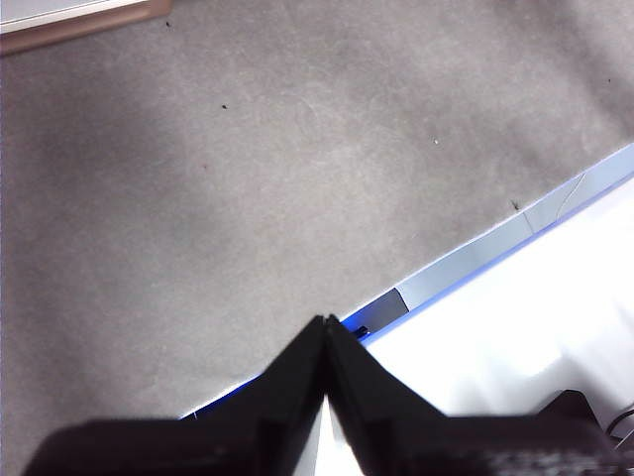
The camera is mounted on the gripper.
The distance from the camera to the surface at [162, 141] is 32 centimetres.
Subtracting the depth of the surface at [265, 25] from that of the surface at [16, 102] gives -7 centimetres.
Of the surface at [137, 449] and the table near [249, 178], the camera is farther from the table near [249, 178].
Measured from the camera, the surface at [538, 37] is 46 centimetres away.
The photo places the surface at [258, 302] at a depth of 33 centimetres.
